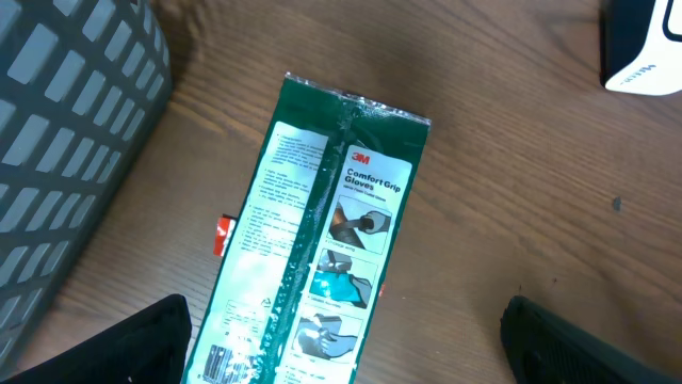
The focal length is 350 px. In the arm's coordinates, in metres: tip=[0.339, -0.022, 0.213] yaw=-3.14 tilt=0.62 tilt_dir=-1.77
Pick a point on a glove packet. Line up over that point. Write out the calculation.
Glove packet: pixel (319, 245)
Spot straight below the gripper: (307, 268)
Gap right in the picture ≈ 0.009 m
Gap up in the picture ≈ 0.019 m
Picture right, in the arm's axes = (cos(yaw), sin(yaw)) = (cos(-3.14), sin(-3.14)) = (-1.000, -0.002)
Picture up, in the arm's axes = (-sin(yaw), cos(yaw)) = (0.002, -1.000)
Move = gap right * picture right + gap up * picture up = 0.009 * (-1.000, -0.002) + 0.019 * (0.002, -1.000) = (-0.009, -0.019) m
Goal = tip + move = (0.339, -0.022) + (-0.009, -0.019) = (0.330, -0.041) m
Distance to move = sqrt((-0.009)^2 + (-0.019)^2) = 0.021 m
Lined up before moving (within 0.02 m)? 0.021 >= 0.02, so no
